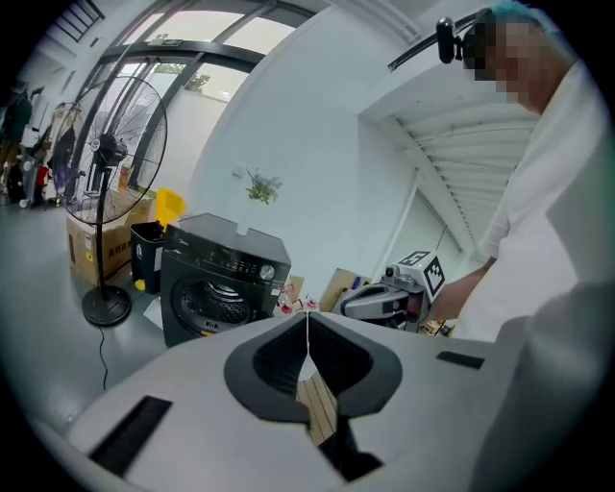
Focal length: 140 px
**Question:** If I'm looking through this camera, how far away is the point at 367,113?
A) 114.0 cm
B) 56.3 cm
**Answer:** A

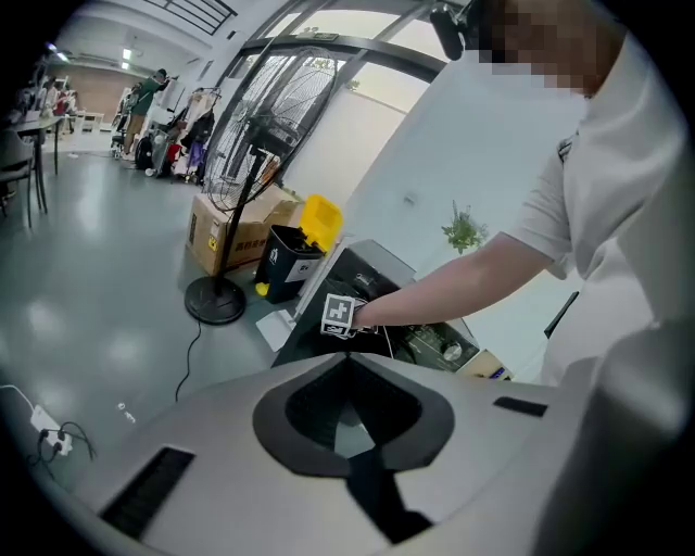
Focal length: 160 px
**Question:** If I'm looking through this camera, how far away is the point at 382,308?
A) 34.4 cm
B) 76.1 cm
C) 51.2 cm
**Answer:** A

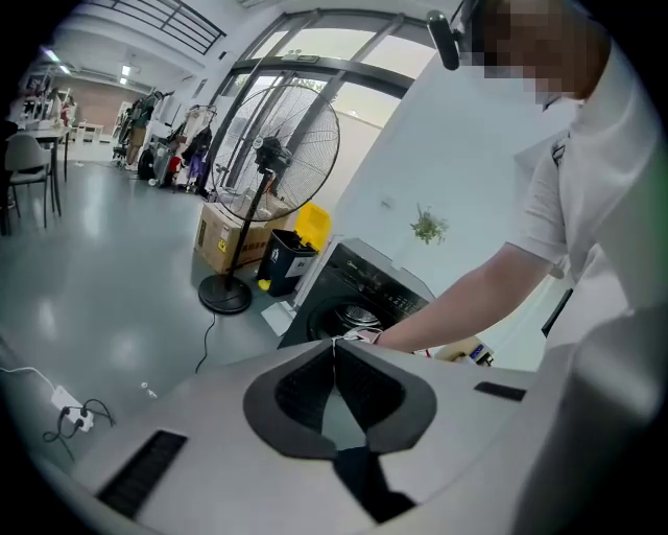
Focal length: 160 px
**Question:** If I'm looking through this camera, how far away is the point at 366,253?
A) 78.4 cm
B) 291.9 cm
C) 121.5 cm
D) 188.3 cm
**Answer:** A

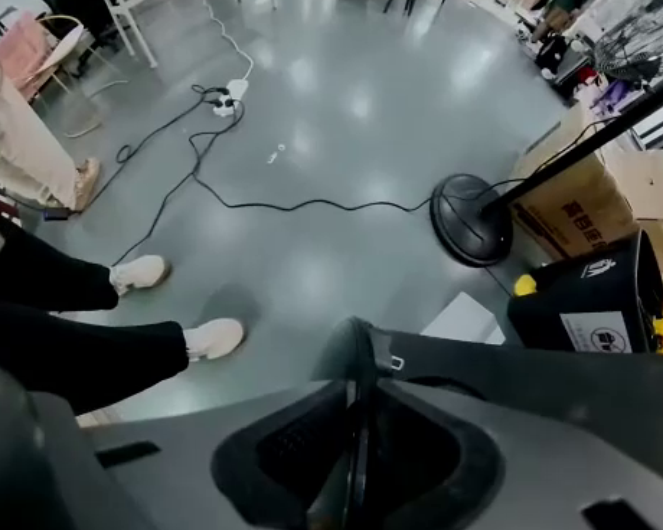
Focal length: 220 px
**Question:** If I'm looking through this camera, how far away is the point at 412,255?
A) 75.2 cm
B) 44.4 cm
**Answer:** A

